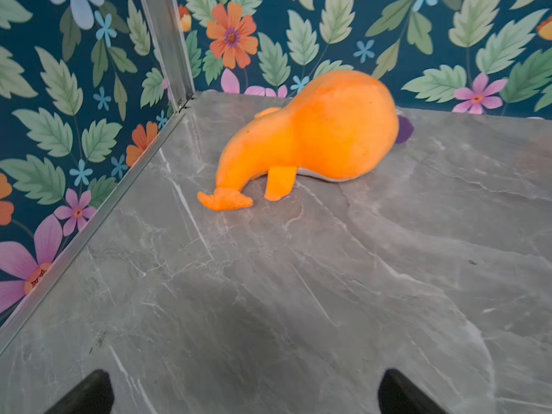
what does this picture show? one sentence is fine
it shows a soft orange toy lying on a grey marbled surface in front of a floral-patterned backdrop.
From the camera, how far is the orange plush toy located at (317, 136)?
11.0 inches from the camera.
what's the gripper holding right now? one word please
nothing
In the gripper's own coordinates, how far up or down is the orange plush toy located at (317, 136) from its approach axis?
Should be 1.5 inches up.
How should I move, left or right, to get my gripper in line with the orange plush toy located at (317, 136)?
Right, judging by the image.
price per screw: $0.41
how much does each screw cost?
$0.41 per screw
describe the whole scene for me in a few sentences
an orange plush toy lies on a grey marble-look surface near a corner. behind it and to the left are dark teal panels covered in leaves and pink, orange and blue flowers. two dark gripper tips poke in at the bottom edge.
